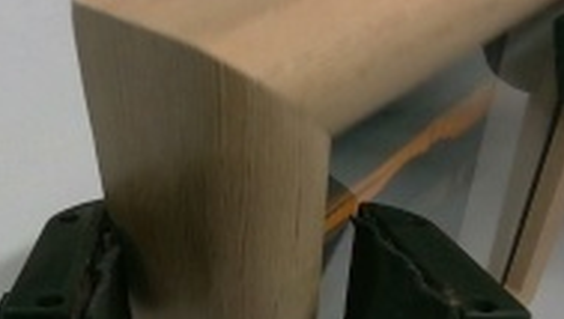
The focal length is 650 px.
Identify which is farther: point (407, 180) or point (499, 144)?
point (499, 144)

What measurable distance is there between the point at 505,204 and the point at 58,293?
118 mm

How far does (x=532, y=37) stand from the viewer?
13.6 centimetres

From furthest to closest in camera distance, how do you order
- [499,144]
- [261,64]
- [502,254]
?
[502,254] → [499,144] → [261,64]

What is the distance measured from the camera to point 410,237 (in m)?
0.088

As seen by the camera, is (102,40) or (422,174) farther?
(422,174)

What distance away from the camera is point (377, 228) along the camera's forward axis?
9.2 cm

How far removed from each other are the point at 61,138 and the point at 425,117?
0.455ft

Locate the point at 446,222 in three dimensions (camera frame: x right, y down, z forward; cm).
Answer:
(3.3, 1.3, 13.8)

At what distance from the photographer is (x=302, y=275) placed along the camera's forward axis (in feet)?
0.263

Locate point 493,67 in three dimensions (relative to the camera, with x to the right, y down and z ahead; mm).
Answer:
(38, -17, 131)

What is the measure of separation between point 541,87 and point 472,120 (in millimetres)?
27

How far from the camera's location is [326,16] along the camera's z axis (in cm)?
8.6

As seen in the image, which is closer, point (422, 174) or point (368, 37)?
point (368, 37)

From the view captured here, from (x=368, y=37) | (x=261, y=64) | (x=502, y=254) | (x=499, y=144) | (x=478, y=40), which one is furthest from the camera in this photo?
(x=502, y=254)

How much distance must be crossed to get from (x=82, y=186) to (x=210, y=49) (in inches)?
5.99

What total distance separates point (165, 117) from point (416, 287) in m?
0.036

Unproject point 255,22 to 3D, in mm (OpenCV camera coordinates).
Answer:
(-3, -14, 70)

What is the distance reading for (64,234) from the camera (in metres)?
0.086

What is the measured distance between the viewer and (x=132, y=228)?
0.086 metres

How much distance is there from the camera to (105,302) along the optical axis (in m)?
0.079

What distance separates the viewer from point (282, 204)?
0.073 m
